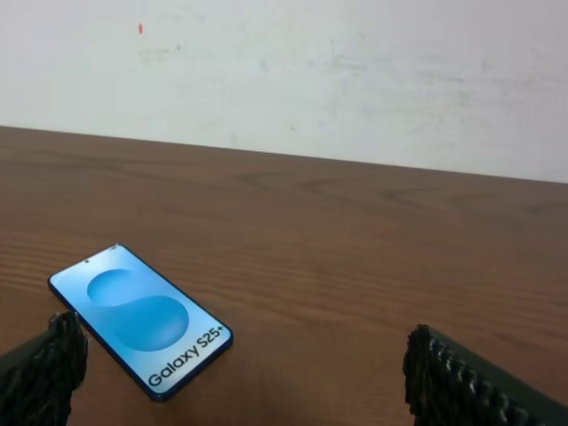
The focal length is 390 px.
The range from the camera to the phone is 29 cm.
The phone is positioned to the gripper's left.
